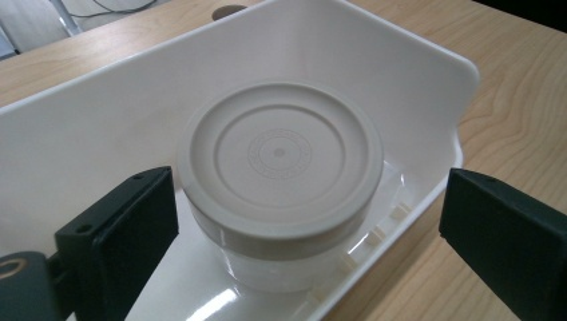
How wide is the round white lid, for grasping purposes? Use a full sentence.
The span of the round white lid from edge to edge is 7.2 cm.
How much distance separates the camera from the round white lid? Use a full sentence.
The scene depth at the round white lid is 11.8 cm.
